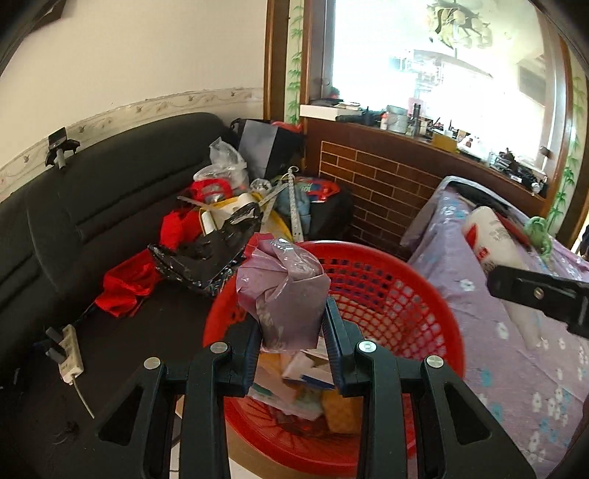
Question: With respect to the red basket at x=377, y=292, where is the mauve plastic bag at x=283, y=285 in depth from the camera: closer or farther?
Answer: closer

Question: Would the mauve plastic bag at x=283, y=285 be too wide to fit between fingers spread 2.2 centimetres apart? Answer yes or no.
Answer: yes

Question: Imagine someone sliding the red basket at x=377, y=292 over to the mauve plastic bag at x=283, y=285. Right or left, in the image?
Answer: left

